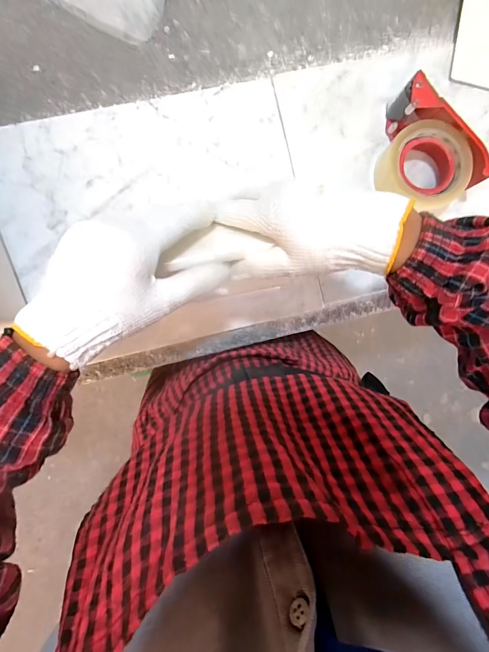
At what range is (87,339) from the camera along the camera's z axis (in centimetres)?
23.1

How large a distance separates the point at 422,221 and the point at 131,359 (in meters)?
0.351

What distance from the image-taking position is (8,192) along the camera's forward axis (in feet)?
1.339

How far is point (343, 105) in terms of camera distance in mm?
437

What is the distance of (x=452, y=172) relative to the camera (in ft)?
1.329

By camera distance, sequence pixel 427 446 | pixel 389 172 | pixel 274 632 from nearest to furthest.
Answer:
1. pixel 274 632
2. pixel 427 446
3. pixel 389 172

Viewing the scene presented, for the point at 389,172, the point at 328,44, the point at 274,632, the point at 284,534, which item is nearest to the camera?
the point at 274,632

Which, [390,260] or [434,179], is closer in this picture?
[390,260]

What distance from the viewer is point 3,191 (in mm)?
408

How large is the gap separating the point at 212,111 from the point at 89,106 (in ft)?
0.511

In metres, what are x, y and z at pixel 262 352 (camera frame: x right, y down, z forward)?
(0.021, 0.029, 0.375)

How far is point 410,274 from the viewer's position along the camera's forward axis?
23.5 centimetres

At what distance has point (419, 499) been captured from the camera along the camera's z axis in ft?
0.566

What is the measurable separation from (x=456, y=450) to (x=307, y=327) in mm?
1144

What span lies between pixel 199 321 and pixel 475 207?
399mm

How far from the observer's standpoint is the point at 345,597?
155 mm

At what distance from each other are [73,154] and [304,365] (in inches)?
14.98

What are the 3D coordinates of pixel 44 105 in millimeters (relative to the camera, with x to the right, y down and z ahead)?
(-250, -277, 419)

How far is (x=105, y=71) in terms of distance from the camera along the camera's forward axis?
1.398ft

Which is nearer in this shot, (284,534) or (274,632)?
(274,632)

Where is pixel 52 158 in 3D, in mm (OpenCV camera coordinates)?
(-234, -205, 411)

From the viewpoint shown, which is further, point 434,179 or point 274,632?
point 434,179

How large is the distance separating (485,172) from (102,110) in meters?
0.472
